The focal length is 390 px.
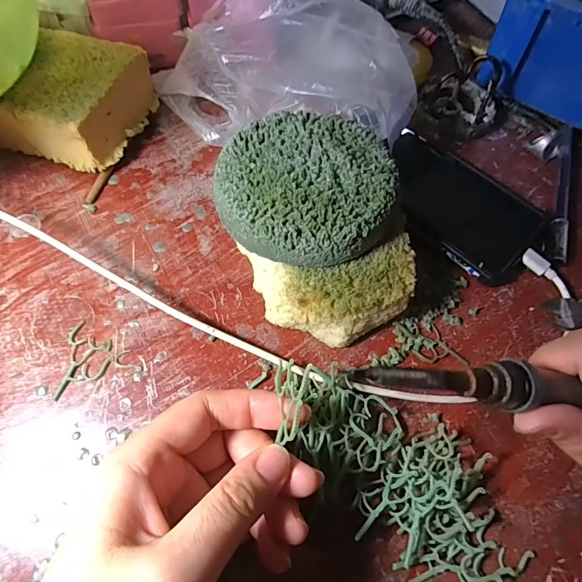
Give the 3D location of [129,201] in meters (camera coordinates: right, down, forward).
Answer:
(-0.117, -0.065, 0.280)

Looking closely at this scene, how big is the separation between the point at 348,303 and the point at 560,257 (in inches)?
6.53

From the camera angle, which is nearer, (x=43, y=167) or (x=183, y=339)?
(x=183, y=339)

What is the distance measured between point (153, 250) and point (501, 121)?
0.306m

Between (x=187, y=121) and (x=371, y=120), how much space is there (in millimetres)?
154

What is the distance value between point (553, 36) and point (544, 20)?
1.6cm

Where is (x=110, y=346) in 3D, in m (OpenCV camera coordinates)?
(-0.108, 0.033, 0.231)

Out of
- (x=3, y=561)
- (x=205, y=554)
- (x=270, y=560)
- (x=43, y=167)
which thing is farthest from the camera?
(x=43, y=167)

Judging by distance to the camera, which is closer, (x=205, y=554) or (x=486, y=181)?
(x=205, y=554)

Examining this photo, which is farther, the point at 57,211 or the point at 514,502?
the point at 57,211

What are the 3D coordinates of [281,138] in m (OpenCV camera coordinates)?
(-0.005, -0.088, 0.225)

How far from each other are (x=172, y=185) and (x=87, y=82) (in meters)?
0.084

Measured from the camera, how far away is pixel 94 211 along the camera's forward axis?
0.900ft

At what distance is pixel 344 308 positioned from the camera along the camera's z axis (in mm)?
209

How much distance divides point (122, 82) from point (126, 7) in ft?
0.263

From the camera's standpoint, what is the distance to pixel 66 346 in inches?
9.08

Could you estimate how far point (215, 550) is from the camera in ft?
0.413

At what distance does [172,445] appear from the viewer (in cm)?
15.5

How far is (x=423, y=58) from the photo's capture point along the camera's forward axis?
35.5cm

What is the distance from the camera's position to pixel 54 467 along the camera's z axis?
20.1cm

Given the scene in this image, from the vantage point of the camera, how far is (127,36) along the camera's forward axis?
1.036 ft

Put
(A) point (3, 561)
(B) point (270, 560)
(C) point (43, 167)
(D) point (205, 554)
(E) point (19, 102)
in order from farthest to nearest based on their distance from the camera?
(C) point (43, 167), (E) point (19, 102), (A) point (3, 561), (B) point (270, 560), (D) point (205, 554)

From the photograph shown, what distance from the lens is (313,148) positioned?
0.221 metres
